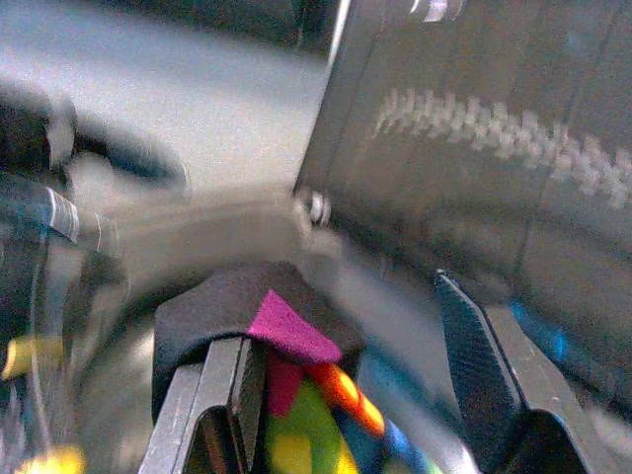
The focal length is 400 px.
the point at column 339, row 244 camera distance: 44.7 cm.
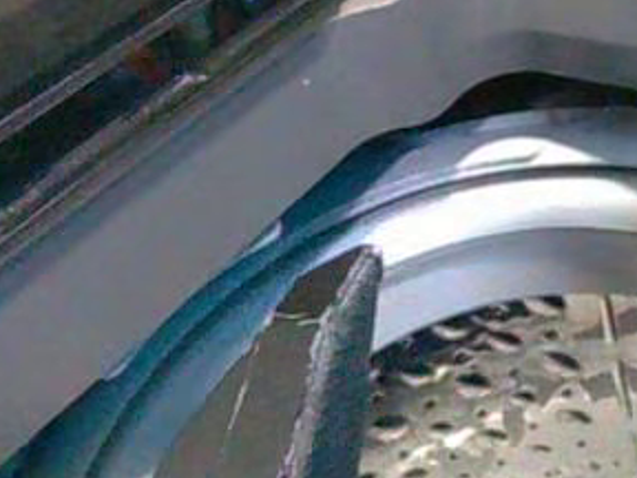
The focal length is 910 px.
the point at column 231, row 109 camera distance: 39.0 cm.
